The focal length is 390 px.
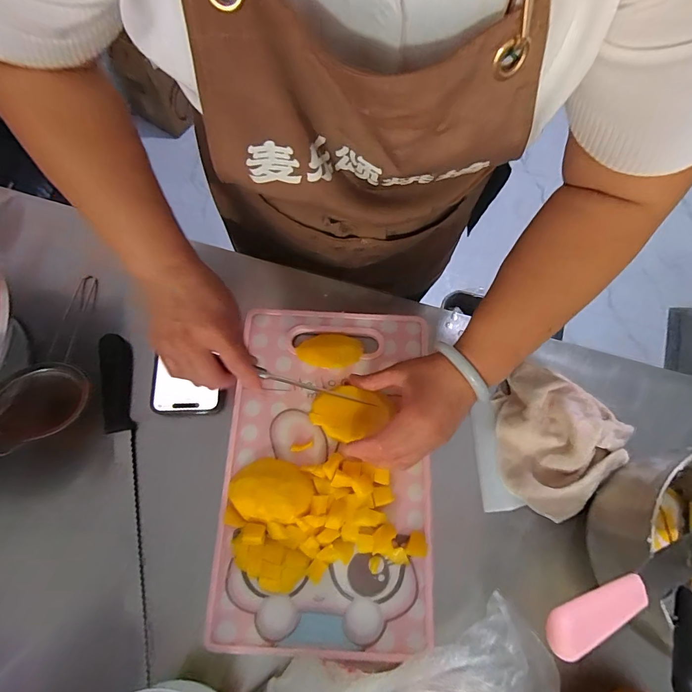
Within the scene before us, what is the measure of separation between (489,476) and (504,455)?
32 mm

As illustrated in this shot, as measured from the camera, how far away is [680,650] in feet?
0.88

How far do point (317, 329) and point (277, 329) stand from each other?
0.159ft

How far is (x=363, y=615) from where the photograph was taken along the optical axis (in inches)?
15.63

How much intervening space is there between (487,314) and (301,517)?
277mm

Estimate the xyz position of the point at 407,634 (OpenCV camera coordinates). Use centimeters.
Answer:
(6.1, 28.6, 39.0)

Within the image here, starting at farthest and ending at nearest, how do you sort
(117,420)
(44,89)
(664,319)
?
(664,319)
(117,420)
(44,89)

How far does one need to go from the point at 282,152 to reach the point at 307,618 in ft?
1.40

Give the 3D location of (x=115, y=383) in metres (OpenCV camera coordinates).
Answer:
(-0.270, 0.044, 0.463)

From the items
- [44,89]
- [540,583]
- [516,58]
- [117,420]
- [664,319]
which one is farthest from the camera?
[664,319]

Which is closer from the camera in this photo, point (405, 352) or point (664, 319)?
point (405, 352)

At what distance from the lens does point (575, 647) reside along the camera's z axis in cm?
22.1

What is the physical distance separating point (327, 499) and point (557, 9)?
0.42 metres

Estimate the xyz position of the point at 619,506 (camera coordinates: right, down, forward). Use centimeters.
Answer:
(25.4, 14.9, 36.7)

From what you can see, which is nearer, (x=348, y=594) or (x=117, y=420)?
(x=348, y=594)

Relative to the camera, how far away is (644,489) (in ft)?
1.13

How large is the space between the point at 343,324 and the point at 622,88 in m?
0.33

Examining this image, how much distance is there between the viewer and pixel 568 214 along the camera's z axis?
13.40 inches

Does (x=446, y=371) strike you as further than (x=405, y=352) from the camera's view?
No

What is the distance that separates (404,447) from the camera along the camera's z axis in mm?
377

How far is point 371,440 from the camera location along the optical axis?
373mm

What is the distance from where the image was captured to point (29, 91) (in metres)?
0.31

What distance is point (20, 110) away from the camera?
315mm
